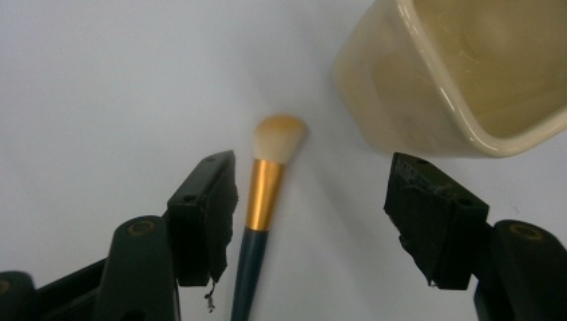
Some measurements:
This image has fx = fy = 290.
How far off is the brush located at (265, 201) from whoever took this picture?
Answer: 0.193 m.
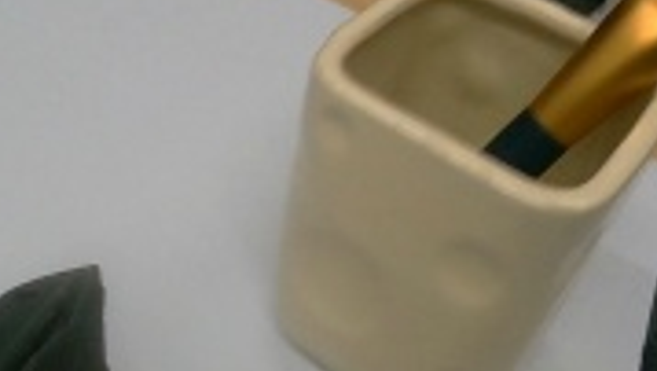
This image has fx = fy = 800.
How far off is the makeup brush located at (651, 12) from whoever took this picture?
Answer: 0.208 m.
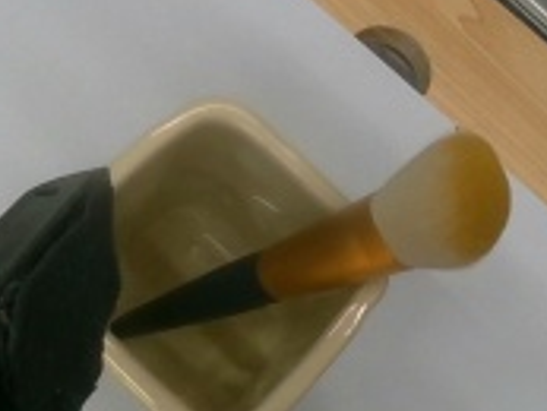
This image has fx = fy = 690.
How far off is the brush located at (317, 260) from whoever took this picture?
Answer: 0.193 m.
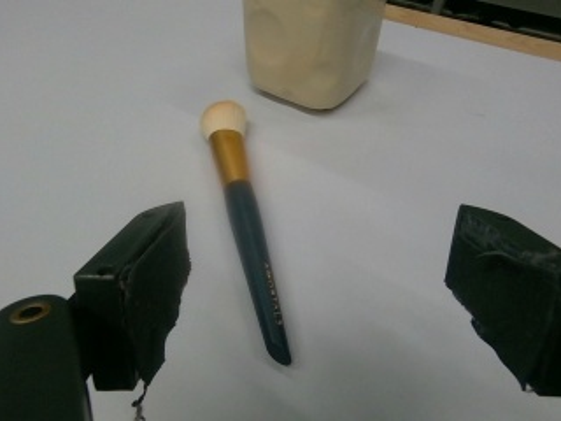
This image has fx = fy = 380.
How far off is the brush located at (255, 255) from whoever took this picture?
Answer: 0.186 m.
